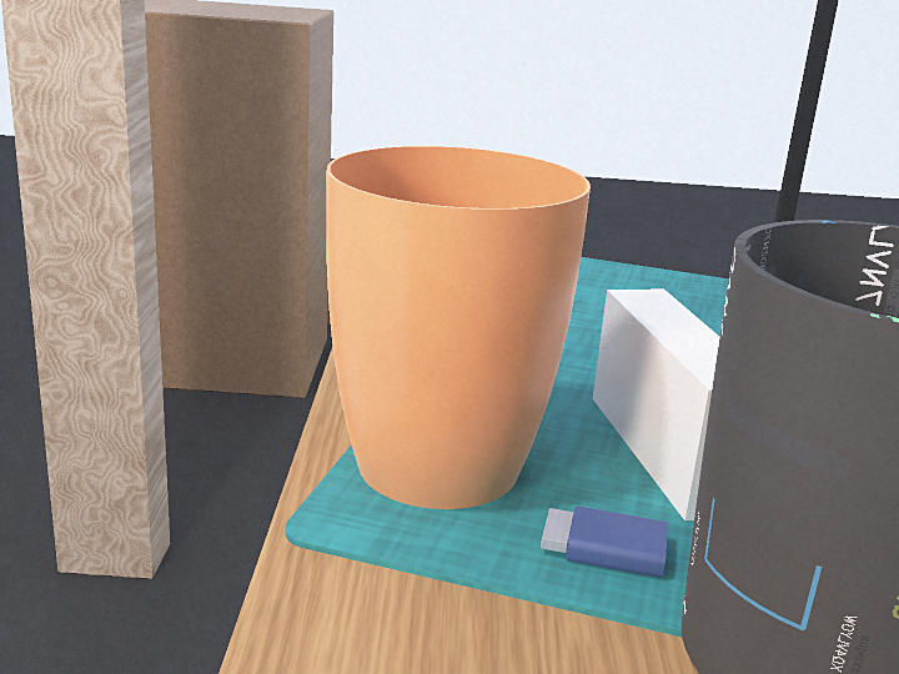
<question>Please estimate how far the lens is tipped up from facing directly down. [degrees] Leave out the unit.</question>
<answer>68</answer>
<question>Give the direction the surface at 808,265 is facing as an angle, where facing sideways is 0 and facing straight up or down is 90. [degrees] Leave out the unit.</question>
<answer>1</answer>
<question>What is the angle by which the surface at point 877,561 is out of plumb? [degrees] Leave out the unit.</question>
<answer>2</answer>
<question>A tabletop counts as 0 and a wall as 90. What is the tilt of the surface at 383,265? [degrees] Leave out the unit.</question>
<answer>88</answer>
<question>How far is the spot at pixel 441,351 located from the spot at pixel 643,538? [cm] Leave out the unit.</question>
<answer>10.0</answer>
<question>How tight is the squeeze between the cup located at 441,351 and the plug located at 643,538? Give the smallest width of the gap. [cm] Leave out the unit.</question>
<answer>2.2</answer>
